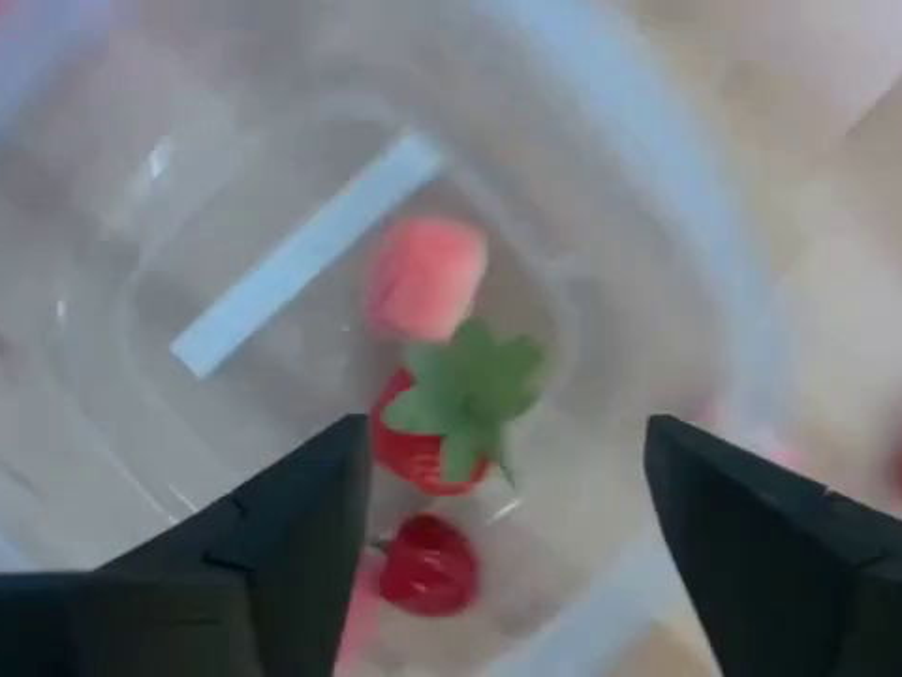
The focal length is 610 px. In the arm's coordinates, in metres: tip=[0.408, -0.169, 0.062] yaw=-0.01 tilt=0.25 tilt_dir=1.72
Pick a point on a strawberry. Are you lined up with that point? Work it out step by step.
Strawberry: pixel (442, 431)
Spot straight below the gripper: (517, 390)
Error right in the picture ≈ -0.018 m
Error up in the picture ≈ -0.008 m
Picture right, in the arm's axes = (cos(yaw), sin(yaw)) = (cos(-0.01), sin(-0.01)) = (1.000, -0.010)
Picture up, in the arm's axes = (-sin(yaw), cos(yaw)) = (0.010, 1.000)
Move = error right × picture right + error up × picture up = -0.018 × (1.000, -0.010) + (-0.008) × (0.010, 1.000) = (-0.018, -0.008) m
New position = tip + move = (0.408, -0.169) + (-0.018, -0.008) = (0.390, -0.177) m
Distance to move = √((-0.018)² + (-0.008)²) = 0.01970 m
Lined up (within 0.02 m)? 0.01970 < 0.02, so yes
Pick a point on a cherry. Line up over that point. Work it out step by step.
Cherry: pixel (427, 563)
Spot straight below the gripper: (517, 390)
Error right in the picture ≈ -0.023 m
Error up in the picture ≈ -0.045 m
Picture right, in the arm's axes = (cos(yaw), sin(yaw)) = (cos(-0.01), sin(-0.01)) = (1.000, -0.010)
Picture up, in the arm's axes = (-sin(yaw), cos(yaw)) = (0.010, 1.000)
Move = error right × picture right + error up × picture up = -0.023 × (1.000, -0.010) + (-0.045) × (0.010, 1.000) = (-0.023, -0.045) m
New position = tip + move = (0.408, -0.169) + (-0.023, -0.045) = (0.385, -0.214) m
Distance to move = √((-0.023)² + (-0.045)²) = 0.051 m
Lined up before the move (within 0.02 m)? 0.051 ≥ 0.02, so no
